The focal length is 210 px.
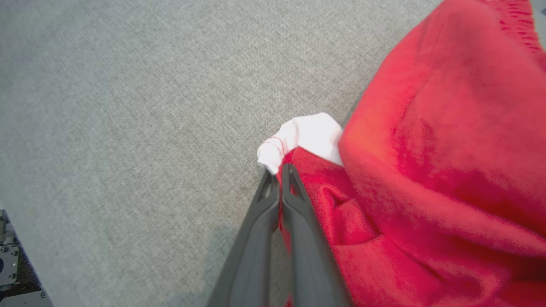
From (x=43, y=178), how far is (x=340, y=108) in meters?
0.167

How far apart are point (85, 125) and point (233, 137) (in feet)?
0.278

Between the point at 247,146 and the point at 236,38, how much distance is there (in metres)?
0.074

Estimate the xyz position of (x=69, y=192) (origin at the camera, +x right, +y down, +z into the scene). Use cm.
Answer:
(-10.5, 2.2, 10.6)

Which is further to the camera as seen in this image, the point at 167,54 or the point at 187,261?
the point at 167,54

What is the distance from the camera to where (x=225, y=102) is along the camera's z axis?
0.384 ft

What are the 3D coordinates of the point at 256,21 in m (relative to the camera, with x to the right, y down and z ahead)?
(-0.011, -0.085, 0.138)

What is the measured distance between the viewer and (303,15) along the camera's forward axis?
142 mm

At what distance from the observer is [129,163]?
0.354 ft

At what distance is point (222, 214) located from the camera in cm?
9.9

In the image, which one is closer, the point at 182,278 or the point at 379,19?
the point at 182,278

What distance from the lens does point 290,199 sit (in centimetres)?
7.6

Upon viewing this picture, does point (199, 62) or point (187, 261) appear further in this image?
point (199, 62)

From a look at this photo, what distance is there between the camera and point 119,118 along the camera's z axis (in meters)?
0.115

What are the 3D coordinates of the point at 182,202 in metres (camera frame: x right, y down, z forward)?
(-0.043, 0.025, 0.102)

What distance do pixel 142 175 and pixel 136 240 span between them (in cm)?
3.1

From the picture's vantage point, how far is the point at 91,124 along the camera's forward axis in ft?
0.377

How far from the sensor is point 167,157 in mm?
108

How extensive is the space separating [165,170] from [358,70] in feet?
0.405

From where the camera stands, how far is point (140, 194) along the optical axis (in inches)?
4.08

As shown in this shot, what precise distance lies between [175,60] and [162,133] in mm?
47
